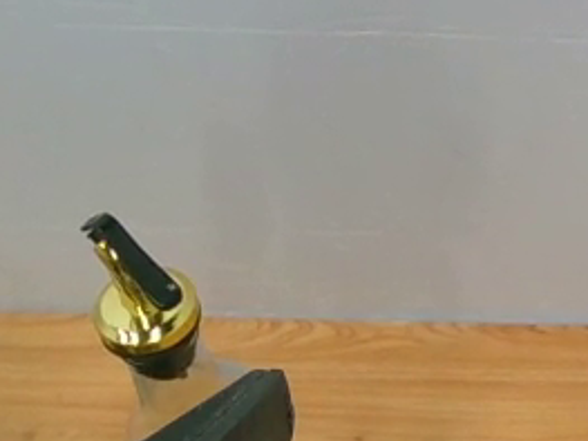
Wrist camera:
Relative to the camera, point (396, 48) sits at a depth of 0.51 meters.
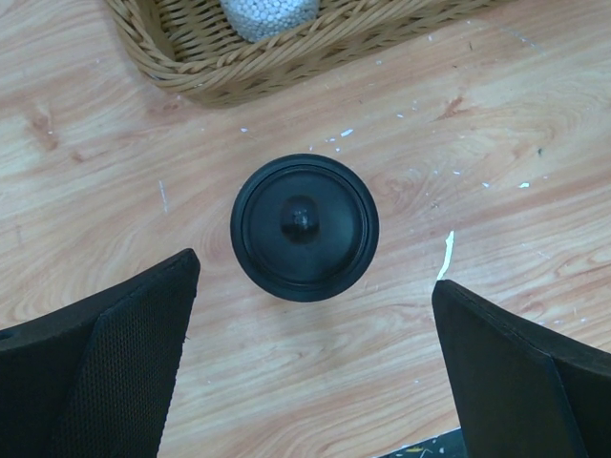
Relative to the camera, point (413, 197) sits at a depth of 0.28 meters.
